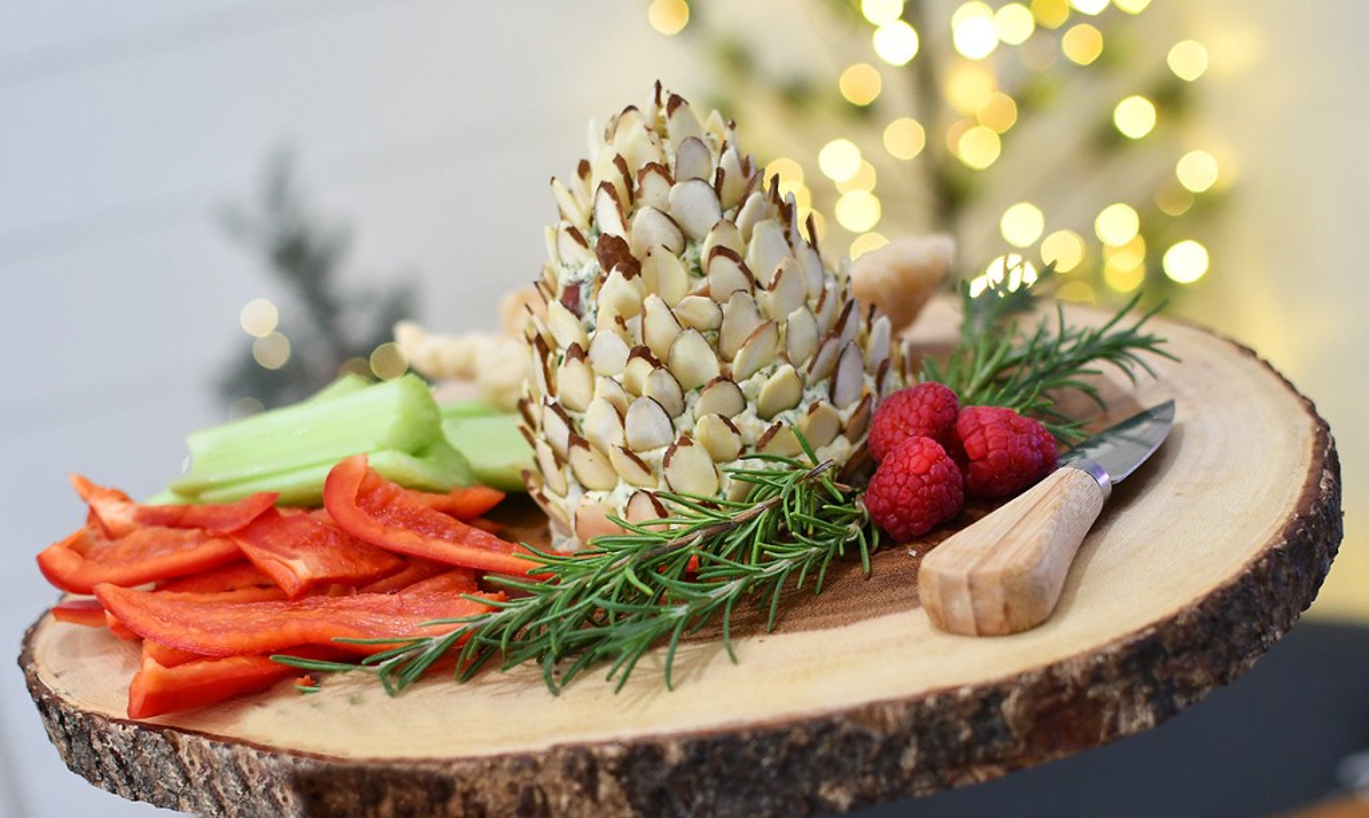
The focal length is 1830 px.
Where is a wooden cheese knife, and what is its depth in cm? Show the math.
Position in the image: (1032, 535)
Opposite edges: (936, 626), (1173, 401)
Size in the image = sqrt((1173 - 936)^2 + (626 - 401)^2) = 327 px
Physical size ≈ 7.3 cm
Distance = focal length * physical size / size in the image = 1830 * 7.3 / 327 = 40.9 cm
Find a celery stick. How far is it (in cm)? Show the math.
Position in the image: (385, 463)
Opposite edges: (195, 499), (467, 465)
Size in the image = sqrt((467 - 195)^2 + (499 - 465)^2) = 274 px
Physical size ≈ 7.9 cm
Distance = focal length * physical size / size in the image = 1830 * 7.9 / 274 = 52.8 cm
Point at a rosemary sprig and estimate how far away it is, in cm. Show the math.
Position in the image: (657, 582)
Opposite edges: (278, 659), (861, 504)
Size in the image = sqrt((861 - 278)^2 + (659 - 504)^2) = 603 px
Physical size ≈ 14.4 cm
Distance = focal length * physical size / size in the image = 1830 * 14.4 / 603 = 43.7 cm
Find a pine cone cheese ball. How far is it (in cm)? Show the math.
Position in the image: (683, 328)
Opposite edges: (659, 516), (711, 114)
Size in the image = sqrt((711 - 659)^2 + (516 - 114)^2) = 405 px
Physical size ≈ 10.4 cm
Distance = focal length * physical size / size in the image = 1830 * 10.4 / 405 = 47.0 cm
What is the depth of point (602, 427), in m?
0.468
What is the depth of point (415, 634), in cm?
43.8
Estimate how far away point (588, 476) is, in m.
0.474
